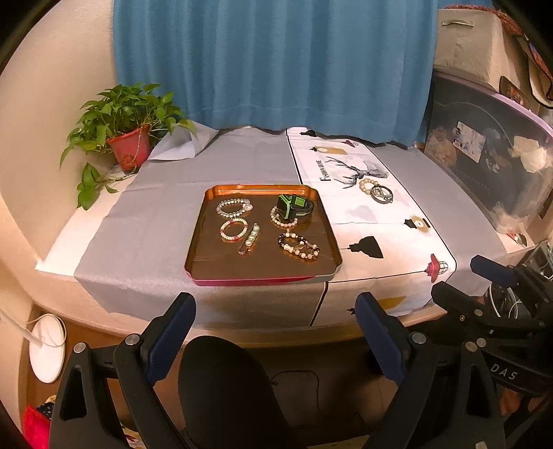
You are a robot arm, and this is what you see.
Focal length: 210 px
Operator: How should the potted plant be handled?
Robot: Hold the pot, keep it upright
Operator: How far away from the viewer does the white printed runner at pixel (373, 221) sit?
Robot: ~42 centimetres
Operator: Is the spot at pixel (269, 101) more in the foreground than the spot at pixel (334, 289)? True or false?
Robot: false
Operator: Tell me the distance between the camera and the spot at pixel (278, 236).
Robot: ~39 centimetres
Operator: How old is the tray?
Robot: The photo can't tell me how old the tray is.
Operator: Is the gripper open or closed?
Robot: Open
